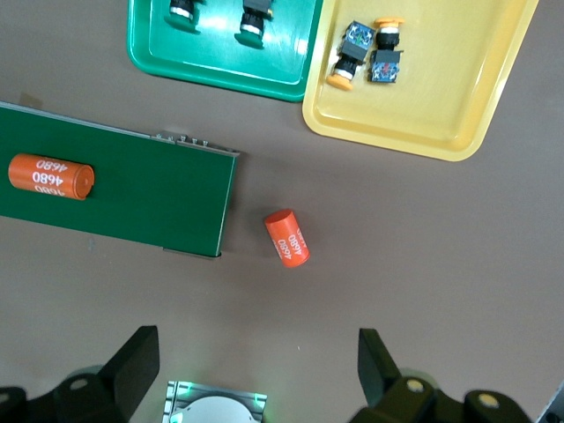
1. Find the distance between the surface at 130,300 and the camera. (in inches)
About 23.6 inches from the camera.
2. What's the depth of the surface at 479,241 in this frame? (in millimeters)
It's about 571 millimeters away.
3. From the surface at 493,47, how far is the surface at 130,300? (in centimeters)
I'd say 69.1 centimeters.
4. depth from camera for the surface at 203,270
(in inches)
About 22.9 inches.
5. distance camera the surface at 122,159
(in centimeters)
Around 44.3 centimeters.
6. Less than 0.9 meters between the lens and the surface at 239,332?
yes
